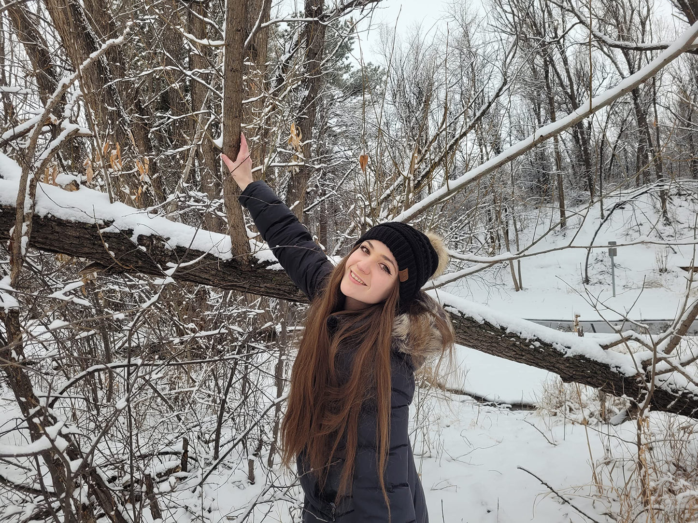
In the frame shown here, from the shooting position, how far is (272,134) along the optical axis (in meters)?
4.14

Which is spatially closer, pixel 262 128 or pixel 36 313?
pixel 36 313

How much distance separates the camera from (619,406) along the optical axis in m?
4.14

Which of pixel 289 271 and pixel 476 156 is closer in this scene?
pixel 289 271

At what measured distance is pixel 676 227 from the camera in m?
13.0

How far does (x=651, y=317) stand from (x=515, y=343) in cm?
935

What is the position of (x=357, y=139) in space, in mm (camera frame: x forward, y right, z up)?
(9664, 200, 2817)

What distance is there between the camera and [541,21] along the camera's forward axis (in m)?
5.17

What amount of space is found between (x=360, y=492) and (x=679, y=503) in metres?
2.02

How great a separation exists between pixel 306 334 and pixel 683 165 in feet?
61.5

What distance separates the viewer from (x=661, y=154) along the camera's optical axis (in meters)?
2.29

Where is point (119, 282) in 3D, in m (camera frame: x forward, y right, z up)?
(3.67, -2.01, -0.18)

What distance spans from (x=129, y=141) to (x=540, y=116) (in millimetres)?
16737

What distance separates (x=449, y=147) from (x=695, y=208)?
13.3 m

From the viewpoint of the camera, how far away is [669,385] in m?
2.90

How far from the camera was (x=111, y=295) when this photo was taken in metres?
3.81

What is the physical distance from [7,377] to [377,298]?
172cm

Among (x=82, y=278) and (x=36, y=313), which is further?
(x=82, y=278)

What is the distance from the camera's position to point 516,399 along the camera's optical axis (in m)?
5.07

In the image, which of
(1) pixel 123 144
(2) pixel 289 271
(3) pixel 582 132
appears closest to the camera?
(2) pixel 289 271

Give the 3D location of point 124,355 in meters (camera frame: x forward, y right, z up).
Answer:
(3.06, -1.63, -0.69)

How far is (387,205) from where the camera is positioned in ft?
11.9

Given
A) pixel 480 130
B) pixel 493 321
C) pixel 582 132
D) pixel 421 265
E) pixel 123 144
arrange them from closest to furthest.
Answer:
pixel 421 265 → pixel 493 321 → pixel 480 130 → pixel 123 144 → pixel 582 132
